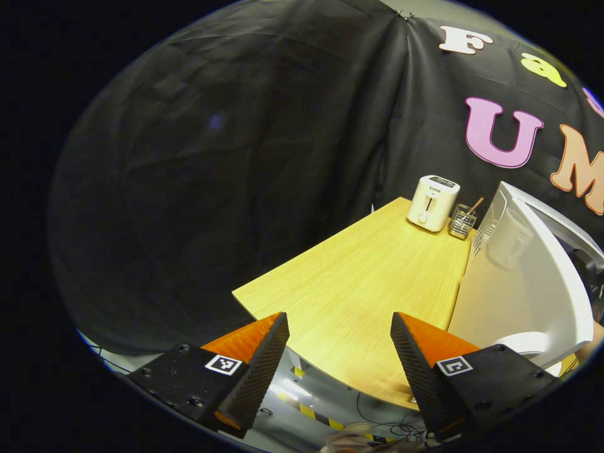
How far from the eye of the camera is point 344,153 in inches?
26.58

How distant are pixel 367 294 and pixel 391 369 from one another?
0.532 feet

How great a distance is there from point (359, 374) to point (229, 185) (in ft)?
1.59

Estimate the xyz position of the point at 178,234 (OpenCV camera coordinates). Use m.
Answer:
(-0.296, 0.019, 0.413)

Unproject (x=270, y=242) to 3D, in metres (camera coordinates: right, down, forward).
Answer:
(-0.101, 0.056, 0.622)

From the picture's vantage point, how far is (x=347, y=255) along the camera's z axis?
0.42 m

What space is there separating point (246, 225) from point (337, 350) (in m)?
0.41

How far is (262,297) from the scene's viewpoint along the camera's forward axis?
315mm

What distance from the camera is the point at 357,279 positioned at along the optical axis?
1.187 ft

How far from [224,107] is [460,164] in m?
0.82

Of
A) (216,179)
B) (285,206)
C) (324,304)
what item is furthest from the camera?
(285,206)

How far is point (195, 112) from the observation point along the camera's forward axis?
0.994ft

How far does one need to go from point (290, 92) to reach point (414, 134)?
0.56 metres

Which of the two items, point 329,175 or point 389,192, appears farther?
point 389,192

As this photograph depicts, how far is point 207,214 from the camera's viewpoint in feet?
1.46

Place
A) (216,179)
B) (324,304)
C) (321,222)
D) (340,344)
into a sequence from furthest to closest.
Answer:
(321,222), (216,179), (324,304), (340,344)

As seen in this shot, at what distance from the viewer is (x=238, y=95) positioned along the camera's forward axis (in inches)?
13.21

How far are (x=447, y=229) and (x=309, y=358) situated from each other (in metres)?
0.63

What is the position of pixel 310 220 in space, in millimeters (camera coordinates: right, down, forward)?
(29, -23, 693)

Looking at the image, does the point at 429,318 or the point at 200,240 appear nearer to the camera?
the point at 429,318

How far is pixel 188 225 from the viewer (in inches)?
16.62

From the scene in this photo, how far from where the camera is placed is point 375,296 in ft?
1.06
